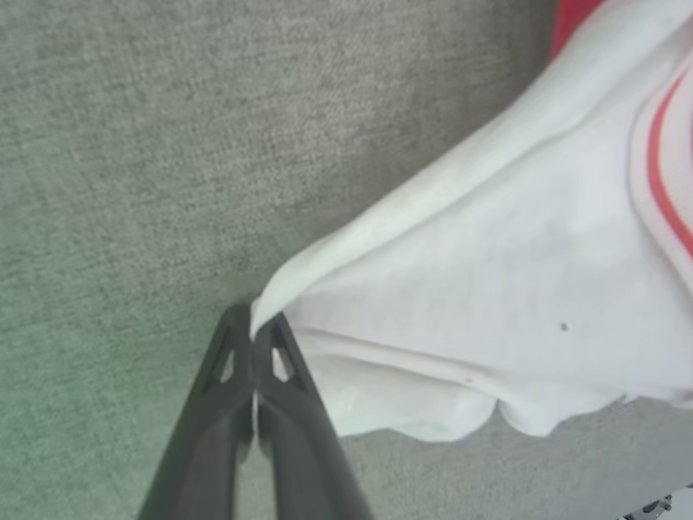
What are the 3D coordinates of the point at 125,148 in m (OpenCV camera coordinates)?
(-0.043, -0.022, 0.087)

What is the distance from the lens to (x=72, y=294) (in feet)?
0.296

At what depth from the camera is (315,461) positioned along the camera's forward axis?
65 millimetres

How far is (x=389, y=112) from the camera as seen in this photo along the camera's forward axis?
0.108m

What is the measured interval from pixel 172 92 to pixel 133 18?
14 mm

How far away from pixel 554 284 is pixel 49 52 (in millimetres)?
114

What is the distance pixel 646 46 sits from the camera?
97mm

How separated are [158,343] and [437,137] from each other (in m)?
0.079

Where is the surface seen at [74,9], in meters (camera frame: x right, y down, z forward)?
(-0.048, -0.045, 0.078)

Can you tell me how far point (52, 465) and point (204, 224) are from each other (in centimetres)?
6.7

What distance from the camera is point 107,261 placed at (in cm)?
9.1

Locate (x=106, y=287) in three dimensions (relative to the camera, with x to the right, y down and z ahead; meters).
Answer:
(-0.050, 0.006, 0.093)

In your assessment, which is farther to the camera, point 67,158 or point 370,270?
point 370,270

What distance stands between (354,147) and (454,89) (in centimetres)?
2.7

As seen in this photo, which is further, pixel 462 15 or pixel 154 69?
pixel 462 15

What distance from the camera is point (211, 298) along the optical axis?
10.3 centimetres

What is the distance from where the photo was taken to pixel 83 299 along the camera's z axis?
0.091m

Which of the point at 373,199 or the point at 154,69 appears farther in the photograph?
the point at 373,199

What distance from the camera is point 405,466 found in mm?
148

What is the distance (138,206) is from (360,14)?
60 mm

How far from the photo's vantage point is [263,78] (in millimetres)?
95
